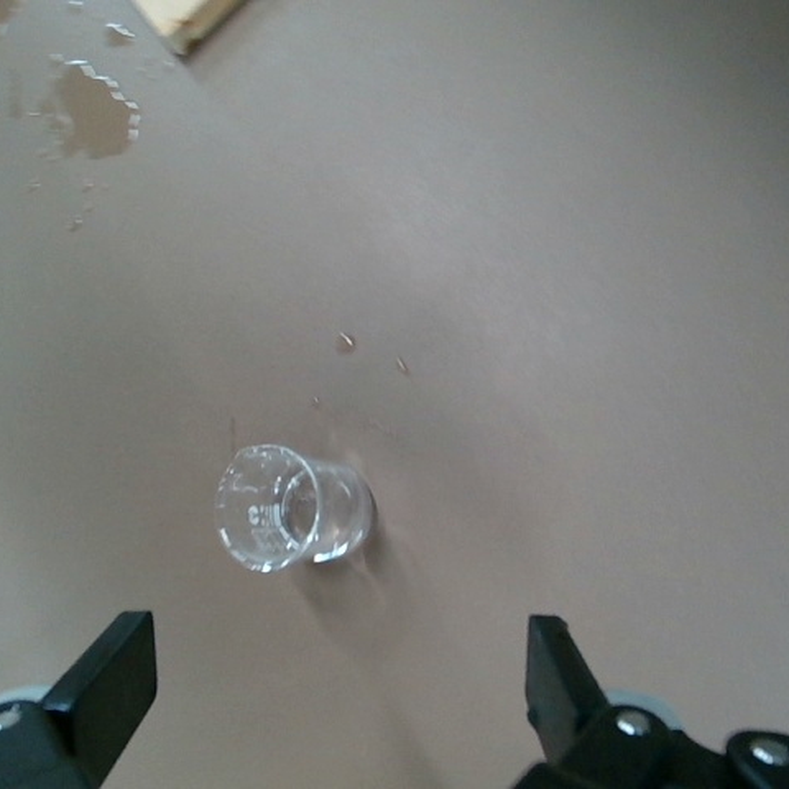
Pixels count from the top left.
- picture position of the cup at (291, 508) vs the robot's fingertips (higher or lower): higher
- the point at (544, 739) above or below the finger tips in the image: below
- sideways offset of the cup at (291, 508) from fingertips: left: 0.035 m
